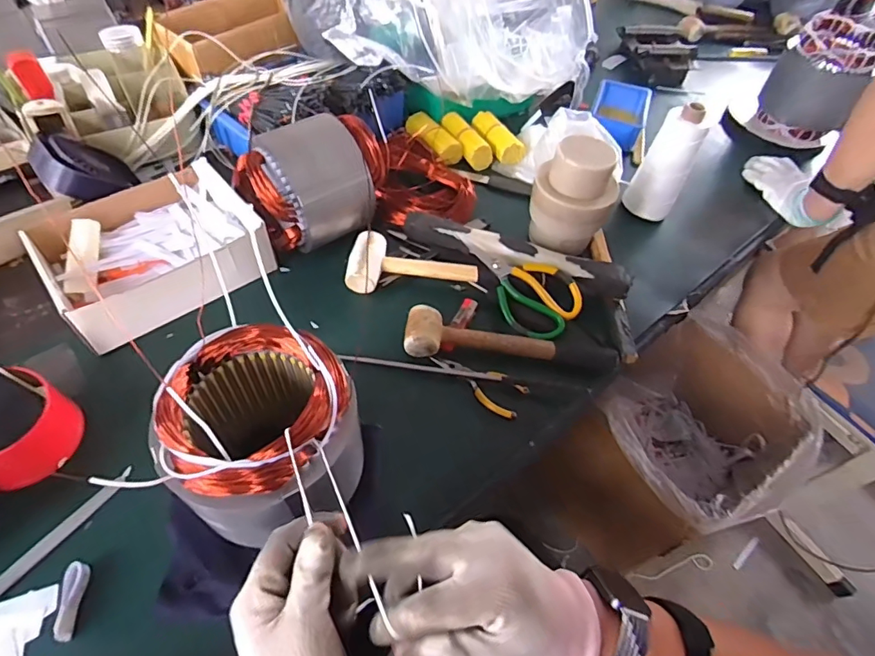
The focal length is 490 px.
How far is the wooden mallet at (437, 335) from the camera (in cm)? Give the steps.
Edges: (407, 314), (554, 357)
Physical size ~ 18.9 cm
Size in pixels = sqrt((554 - 407)**2 + (357 - 314)**2) = 153 px
Depth = focal length * physical size / size in pixels = 490 * 18.9 / 153 = 60.5 cm
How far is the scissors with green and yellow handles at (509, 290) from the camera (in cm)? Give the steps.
Edges: (435, 229), (573, 318)
Physical size ~ 22.0 cm
Size in pixels = sqrt((573 - 435)**2 + (318 - 229)**2) = 164 px
Depth = focal length * physical size / size in pixels = 490 * 22.0 / 164 = 65.7 cm
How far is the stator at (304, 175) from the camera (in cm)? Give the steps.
Edges: (240, 195), (363, 152)
Physical size ~ 17.4 cm
Size in pixels = sqrt((363 - 240)**2 + (195 - 152)**2) = 130 px
Depth = focal length * physical size / size in pixels = 490 * 17.4 / 130 = 65.6 cm
